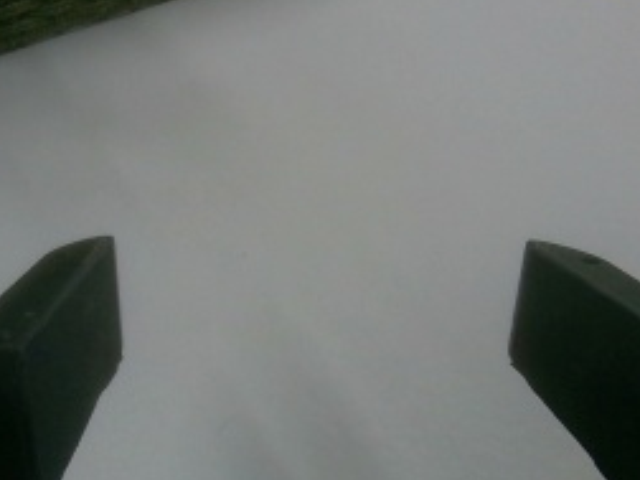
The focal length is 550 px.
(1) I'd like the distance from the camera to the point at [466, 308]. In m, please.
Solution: 0.23m
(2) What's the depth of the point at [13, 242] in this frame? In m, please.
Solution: 0.23m
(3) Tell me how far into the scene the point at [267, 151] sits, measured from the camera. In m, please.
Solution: 0.28m
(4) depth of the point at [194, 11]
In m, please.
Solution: 0.38m
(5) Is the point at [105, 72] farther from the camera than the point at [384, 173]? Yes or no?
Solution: yes
